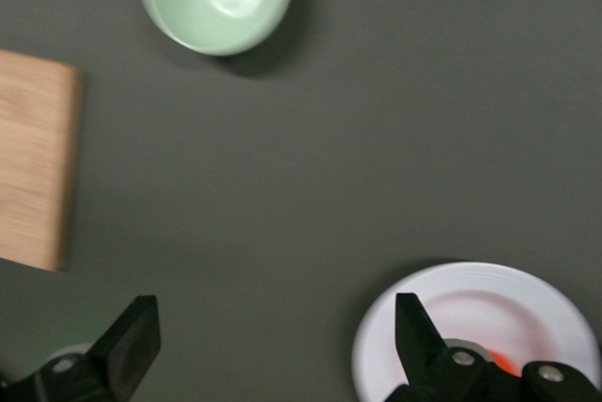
[request] Looking at the gripper, is the plate at (497, 307) off to its left or its right?
[reply] right
[request] How much approach distance remains between the fingertips and the plate at (497, 307), in metres? Roughly is fine.
[reply] 0.22
